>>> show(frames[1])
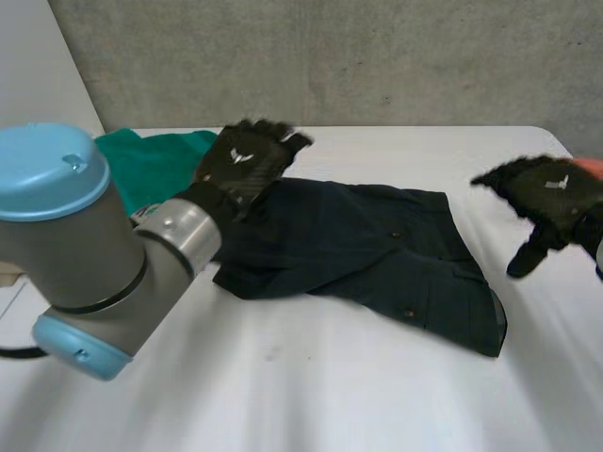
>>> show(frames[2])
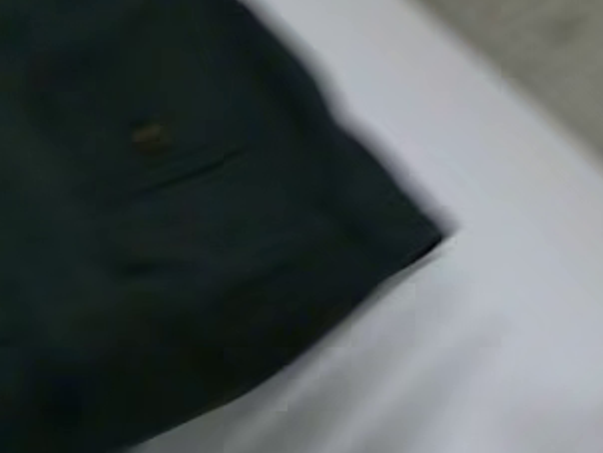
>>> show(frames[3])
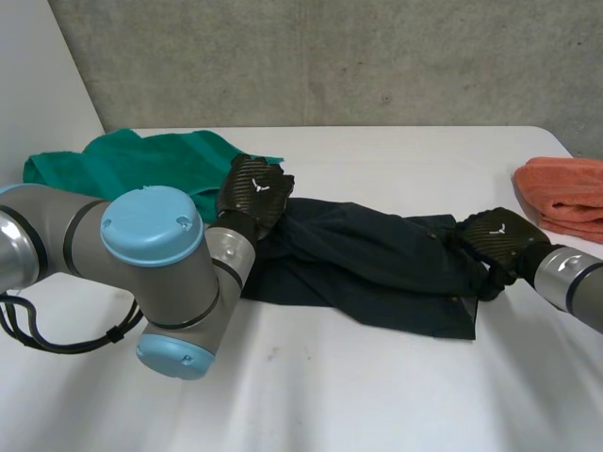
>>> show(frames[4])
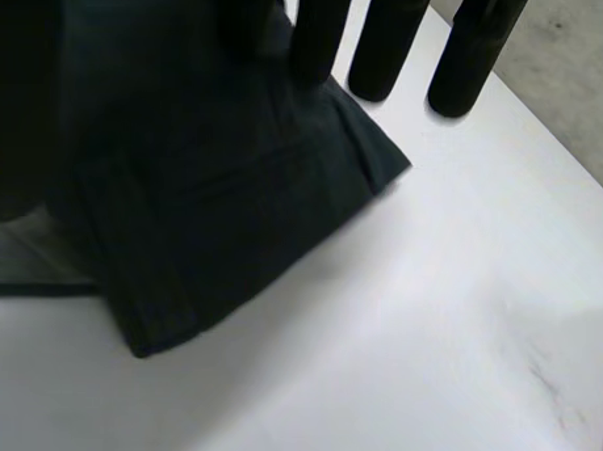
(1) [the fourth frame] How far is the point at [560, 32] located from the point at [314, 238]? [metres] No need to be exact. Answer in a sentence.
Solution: The direct distance between the point at [560, 32] and the point at [314, 238] works out to 0.49 m.
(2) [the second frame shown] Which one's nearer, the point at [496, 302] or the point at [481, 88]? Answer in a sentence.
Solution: Of the point at [496, 302] and the point at [481, 88], the lower depth value goes to the point at [496, 302].
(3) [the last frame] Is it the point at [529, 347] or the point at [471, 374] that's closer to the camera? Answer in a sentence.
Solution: Between the point at [529, 347] and the point at [471, 374], the lens is nearest to the point at [471, 374].
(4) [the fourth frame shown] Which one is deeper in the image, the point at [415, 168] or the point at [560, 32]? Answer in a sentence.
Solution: Comparing how far the point at [560, 32] and the point at [415, 168] are from the camera, the farther is the point at [560, 32].
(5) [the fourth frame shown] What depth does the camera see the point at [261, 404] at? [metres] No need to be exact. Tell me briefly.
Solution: The depth at the point at [261, 404] is 0.16 m.
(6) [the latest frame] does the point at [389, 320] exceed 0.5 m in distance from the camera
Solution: No.
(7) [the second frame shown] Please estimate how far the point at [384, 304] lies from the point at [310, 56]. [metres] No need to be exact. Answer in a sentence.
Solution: Going straight from the point at [384, 304] to the point at [310, 56] covers 0.21 m.
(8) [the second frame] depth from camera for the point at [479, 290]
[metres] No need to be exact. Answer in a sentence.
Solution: From where the picture was taken, the point at [479, 290] is about 0.43 m away.
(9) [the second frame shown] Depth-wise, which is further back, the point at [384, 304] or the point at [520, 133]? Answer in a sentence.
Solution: Out of the point at [384, 304] and the point at [520, 133], the one further from the camera is the point at [520, 133].
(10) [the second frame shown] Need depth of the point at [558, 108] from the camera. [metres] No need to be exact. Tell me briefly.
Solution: The point at [558, 108] sits 0.69 m from the camera.
